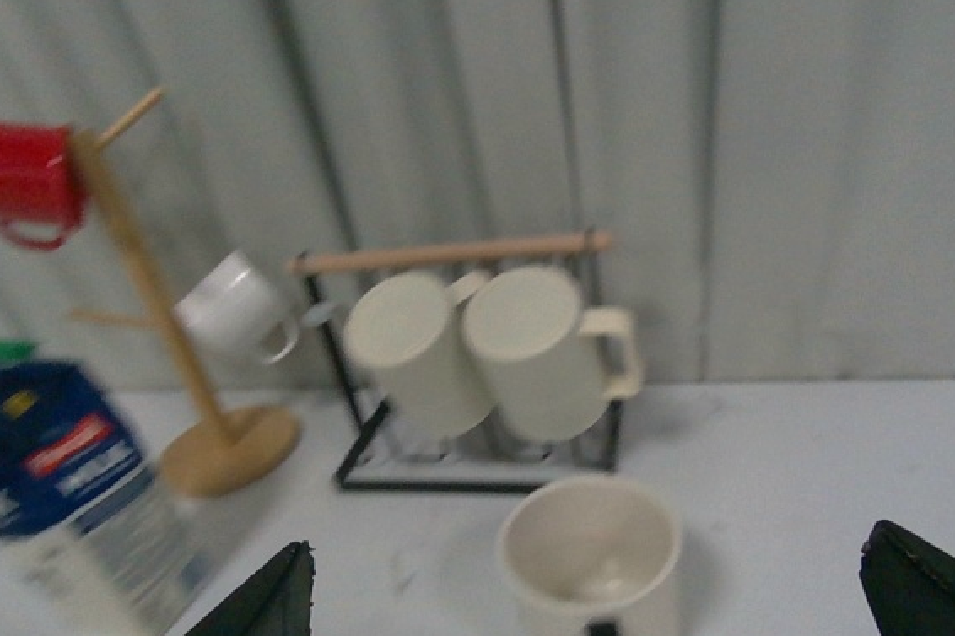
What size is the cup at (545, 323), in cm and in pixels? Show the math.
Real size ≈ 11.6 cm
Edges: (519, 267), (593, 422)
Size in the image = √((593 − 519)² + (422 − 267)²) = 172 px
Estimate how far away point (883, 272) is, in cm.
48.7
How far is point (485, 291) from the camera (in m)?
0.425
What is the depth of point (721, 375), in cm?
58.2
